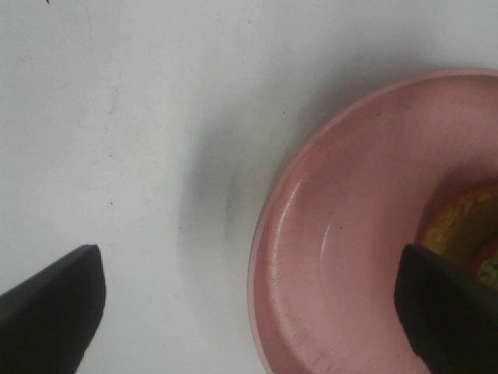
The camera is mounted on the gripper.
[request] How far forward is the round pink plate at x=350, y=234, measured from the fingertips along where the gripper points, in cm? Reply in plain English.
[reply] To be level with the round pink plate at x=350, y=234, the gripper must still advance 9.1 cm.
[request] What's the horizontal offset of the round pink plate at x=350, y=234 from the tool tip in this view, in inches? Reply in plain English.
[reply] I need to move sideways to line up with the round pink plate at x=350, y=234, and the move is 2.3 in to the right.
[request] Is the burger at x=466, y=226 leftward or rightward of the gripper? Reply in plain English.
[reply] To grasp the burger at x=466, y=226, the jaws have to slide right.
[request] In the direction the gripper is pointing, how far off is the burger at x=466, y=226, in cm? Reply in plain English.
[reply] Counting only the direction the gripper points, the burger at x=466, y=226 is ahead of the jaw tips by 7.9 cm.
